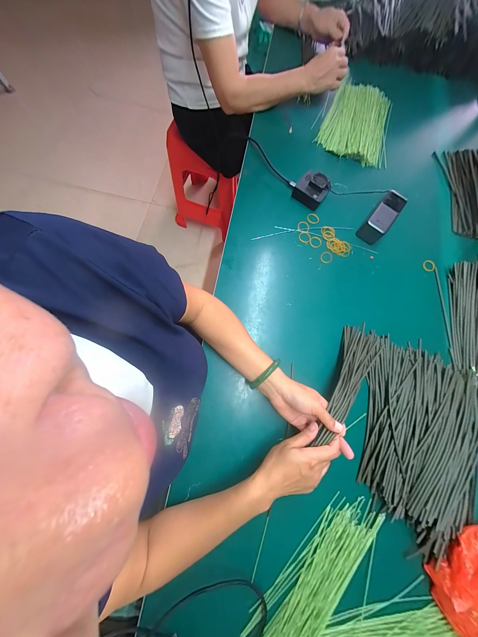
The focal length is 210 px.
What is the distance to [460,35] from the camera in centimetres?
57.2

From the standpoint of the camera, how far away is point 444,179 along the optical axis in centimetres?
58.2

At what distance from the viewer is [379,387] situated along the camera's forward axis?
0.437 m

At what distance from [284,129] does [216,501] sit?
3.011 feet

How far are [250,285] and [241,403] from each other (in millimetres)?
268

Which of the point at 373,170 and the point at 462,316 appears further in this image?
the point at 373,170

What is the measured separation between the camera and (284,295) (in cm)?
49.6

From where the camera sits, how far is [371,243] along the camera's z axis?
20.72 inches

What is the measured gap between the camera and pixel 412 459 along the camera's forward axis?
1.293 feet

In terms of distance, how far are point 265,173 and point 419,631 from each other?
0.976 m

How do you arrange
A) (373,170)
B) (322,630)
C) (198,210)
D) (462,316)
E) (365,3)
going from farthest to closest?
1. (198,210)
2. (365,3)
3. (373,170)
4. (462,316)
5. (322,630)

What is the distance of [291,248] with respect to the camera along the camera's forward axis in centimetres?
52.5

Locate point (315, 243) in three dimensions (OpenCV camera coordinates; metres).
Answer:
(0.197, -0.194, 0.533)

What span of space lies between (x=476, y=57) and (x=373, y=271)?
0.763 m

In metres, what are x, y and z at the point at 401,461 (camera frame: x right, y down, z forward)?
(0.311, 0.273, 0.393)

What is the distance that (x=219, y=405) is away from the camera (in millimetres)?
431

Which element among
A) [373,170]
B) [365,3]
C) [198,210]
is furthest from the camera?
[198,210]

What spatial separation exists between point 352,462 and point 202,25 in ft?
3.095

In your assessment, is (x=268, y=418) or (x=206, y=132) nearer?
(x=268, y=418)

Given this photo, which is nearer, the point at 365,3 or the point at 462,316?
the point at 462,316

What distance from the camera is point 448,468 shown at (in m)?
0.378

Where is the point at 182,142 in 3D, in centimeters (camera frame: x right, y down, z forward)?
(-22.6, -70.8, 83.0)

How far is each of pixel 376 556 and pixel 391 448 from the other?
0.656ft
